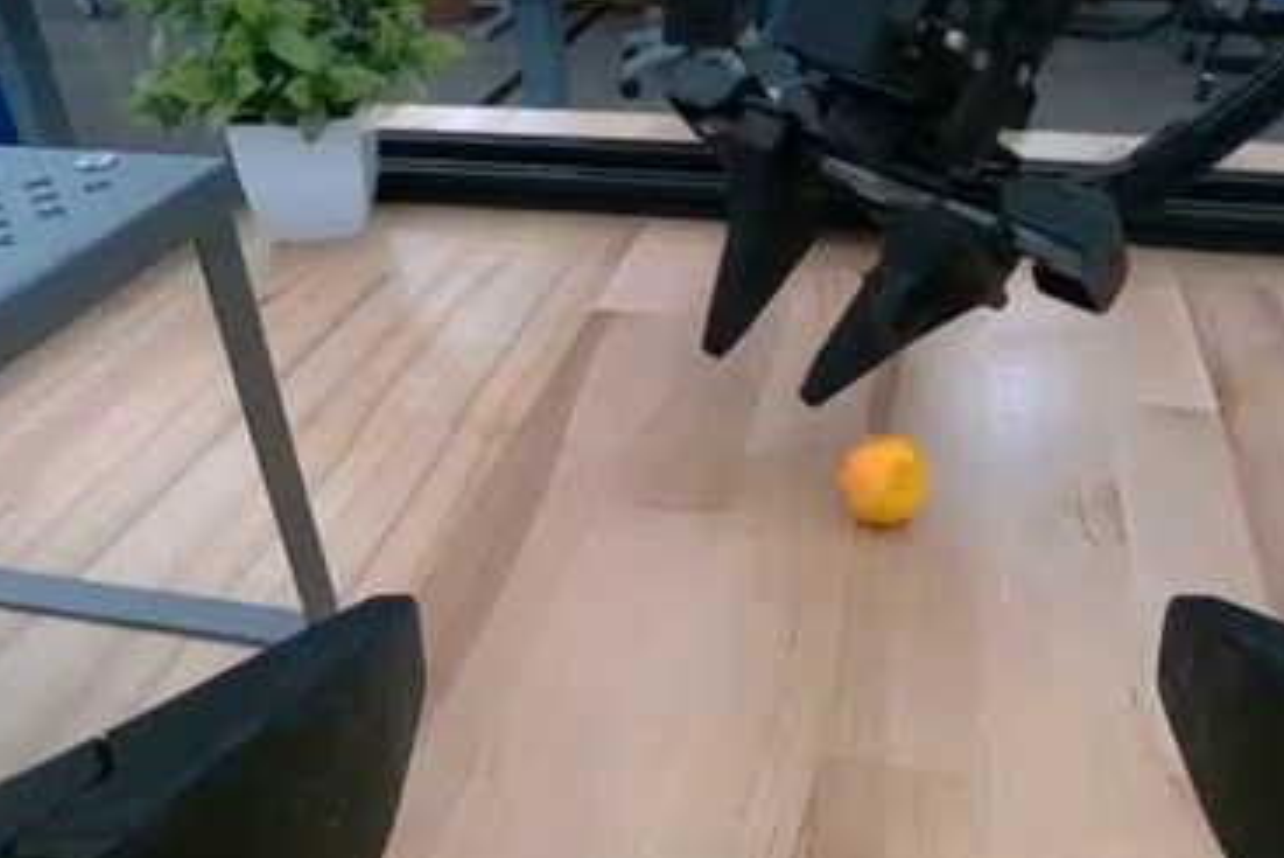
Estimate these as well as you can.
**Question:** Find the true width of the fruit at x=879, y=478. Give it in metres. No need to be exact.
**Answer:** 0.03 metres

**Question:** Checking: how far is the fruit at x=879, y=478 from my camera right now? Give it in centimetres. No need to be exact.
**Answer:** 39 centimetres

